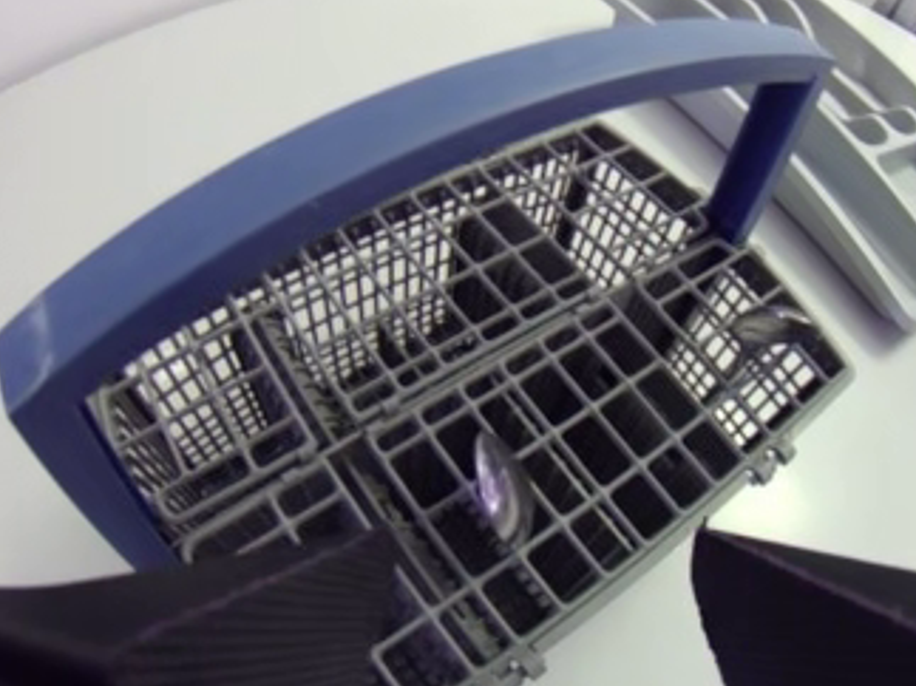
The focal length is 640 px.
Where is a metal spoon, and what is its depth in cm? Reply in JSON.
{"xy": [489, 491], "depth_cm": 16.8}
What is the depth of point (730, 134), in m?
0.431
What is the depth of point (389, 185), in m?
0.104
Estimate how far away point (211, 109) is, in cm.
38.9
